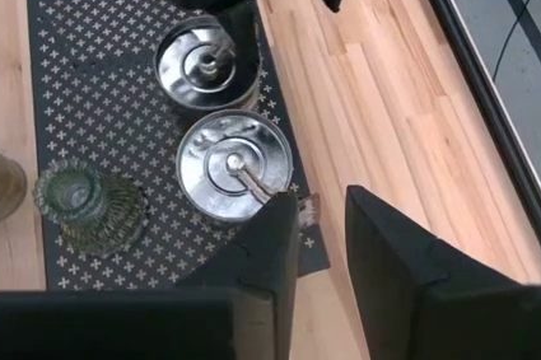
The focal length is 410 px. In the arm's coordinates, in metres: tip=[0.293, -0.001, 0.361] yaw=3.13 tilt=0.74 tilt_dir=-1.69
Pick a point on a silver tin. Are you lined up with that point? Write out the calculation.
Silver tin: at (234, 157)
Going straight down, the gripper lands at: (259, 274)
Error right in the image ~ -0.028 m
Error up in the image ~ 0.064 m
Image right, in the arm's axes = (cos(yaw), sin(yaw)) = (cos(3.13), sin(3.13)) = (-1.000, 0.012)
Image up, in the arm's axes = (-sin(yaw), cos(yaw)) = (-0.012, -1.000)
Move = error right * image right + error up * image up = -0.028 * (-1.000, 0.012) + 0.064 * (-0.012, -1.000) = (0.027, -0.064) m
Goal = tip + move = (0.293, -0.001) + (0.027, -0.064) = (0.320, -0.065) m
Length of the move = sqrt(0.027**2 + (-0.064)**2) = 0.069 m
Lined up (within 0.02 m)? 0.069 >= 0.02, so no
